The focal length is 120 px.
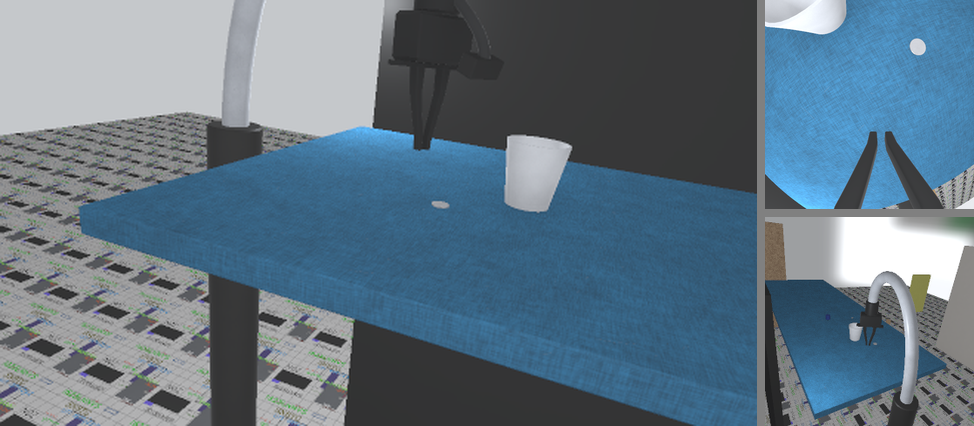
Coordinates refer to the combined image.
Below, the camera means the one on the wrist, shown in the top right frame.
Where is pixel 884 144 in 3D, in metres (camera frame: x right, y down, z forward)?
(0.022, 0.057, 0.170)

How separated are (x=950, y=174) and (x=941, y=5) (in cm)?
31.0

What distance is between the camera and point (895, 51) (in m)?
0.133

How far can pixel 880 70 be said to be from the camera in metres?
0.139

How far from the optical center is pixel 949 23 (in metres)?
0.118

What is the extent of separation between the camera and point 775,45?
12.4 cm

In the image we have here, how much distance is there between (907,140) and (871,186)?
0.119m

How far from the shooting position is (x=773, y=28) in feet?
0.381

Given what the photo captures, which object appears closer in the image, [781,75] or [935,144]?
[781,75]

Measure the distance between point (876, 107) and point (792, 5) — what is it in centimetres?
15.6

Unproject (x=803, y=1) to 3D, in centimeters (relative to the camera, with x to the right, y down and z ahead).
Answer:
(-7.4, -11.7, 9.1)

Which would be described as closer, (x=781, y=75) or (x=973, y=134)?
(x=781, y=75)

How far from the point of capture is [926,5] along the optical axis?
11.2 cm

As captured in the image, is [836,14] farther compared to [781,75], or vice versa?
[781,75]

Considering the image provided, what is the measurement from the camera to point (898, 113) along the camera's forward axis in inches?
6.13

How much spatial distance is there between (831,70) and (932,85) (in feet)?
0.418

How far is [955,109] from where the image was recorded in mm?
155
